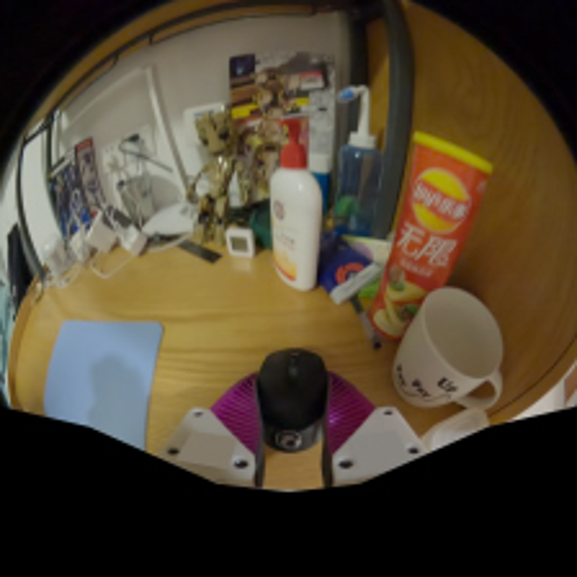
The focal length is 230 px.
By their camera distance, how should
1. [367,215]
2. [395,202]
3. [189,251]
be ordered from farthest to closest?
[189,251] → [367,215] → [395,202]

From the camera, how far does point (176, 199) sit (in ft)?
1.570

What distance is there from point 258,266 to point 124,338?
222 millimetres

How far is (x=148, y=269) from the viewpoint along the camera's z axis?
0.336 m

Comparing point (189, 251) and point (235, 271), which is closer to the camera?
point (235, 271)

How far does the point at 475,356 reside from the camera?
15.3 cm

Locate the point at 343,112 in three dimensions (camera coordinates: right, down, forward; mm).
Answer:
(109, -350, 335)

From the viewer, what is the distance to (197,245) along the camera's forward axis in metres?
0.374

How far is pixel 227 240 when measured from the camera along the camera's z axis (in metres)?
0.338

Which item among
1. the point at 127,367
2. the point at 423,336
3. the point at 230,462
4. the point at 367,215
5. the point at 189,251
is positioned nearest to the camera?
the point at 230,462

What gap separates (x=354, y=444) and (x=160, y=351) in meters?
0.235

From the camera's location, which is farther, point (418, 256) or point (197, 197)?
point (197, 197)

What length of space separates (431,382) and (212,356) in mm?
212

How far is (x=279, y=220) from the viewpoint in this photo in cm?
24.3

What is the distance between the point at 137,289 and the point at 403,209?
369 millimetres

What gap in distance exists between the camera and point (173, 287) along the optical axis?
0.995ft

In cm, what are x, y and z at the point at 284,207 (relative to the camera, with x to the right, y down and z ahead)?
(-0.5, -8.3, 22.4)

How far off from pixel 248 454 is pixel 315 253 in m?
0.217

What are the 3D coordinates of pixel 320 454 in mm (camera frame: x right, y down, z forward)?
(28, 145, 155)

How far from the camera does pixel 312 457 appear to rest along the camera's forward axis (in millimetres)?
153

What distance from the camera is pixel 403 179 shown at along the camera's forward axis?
0.275m

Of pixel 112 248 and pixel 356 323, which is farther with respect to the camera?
pixel 112 248

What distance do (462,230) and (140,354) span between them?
0.346 m
